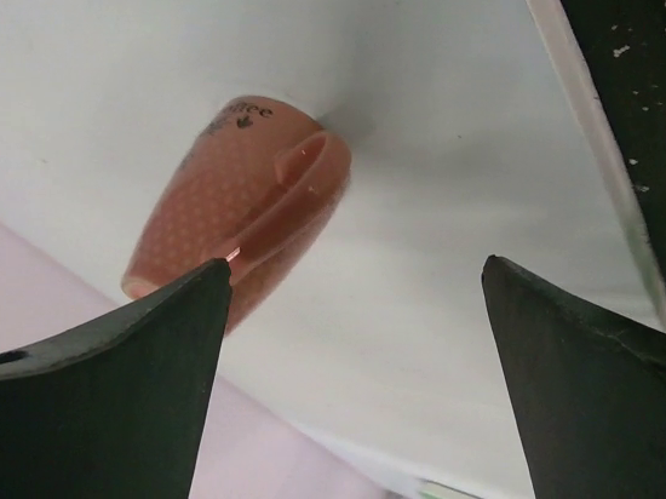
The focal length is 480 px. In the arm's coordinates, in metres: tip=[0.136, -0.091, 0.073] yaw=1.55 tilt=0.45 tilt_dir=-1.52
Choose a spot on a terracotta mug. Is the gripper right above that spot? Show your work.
Terracotta mug: at (256, 189)
Spot straight below the gripper: (424, 143)
Gap right in the picture ≈ -0.046 m
Gap up in the picture ≈ -0.002 m
Picture right, in the arm's axes = (cos(yaw), sin(yaw)) = (cos(1.55), sin(1.55)) = (0.021, 1.000)
Picture up, in the arm's axes = (-sin(yaw), cos(yaw)) = (-1.000, 0.021)
Move = gap right × picture right + gap up × picture up = -0.046 × (0.021, 1.000) + (-0.002) × (-1.000, 0.021) = (0.001, -0.046) m
New position = tip + move = (0.136, -0.091) + (0.001, -0.046) = (0.137, -0.137) m
Distance to move = √(0.001² + (-0.046)²) = 0.046 m
Lined up (within 0.02 m)? 0.046 ≥ 0.02, so no
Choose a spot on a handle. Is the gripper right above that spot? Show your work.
Handle: at (313, 168)
Spot straight below the gripper: (424, 143)
Gap right in the picture ≈ -0.028 m
Gap up in the picture ≈ 0.007 m (measured parallel to the ground, though from here the point appears below the landing spot)
Picture right, in the arm's axes = (cos(yaw), sin(yaw)) = (cos(1.55), sin(1.55)) = (0.021, 1.000)
Picture up, in the arm's axes = (-sin(yaw), cos(yaw)) = (-1.000, 0.021)
Move = gap right × picture right + gap up × picture up = -0.028 × (0.021, 1.000) + 0.007 × (-1.000, 0.021) = (-0.008, -0.028) m
New position = tip + move = (0.136, -0.091) + (-0.008, -0.028) = (0.128, -0.119) m
Distance to move = √((-0.008)² + (-0.028)²) = 0.029 m
Lined up (within 0.02 m)? 0.029 ≥ 0.02, so no
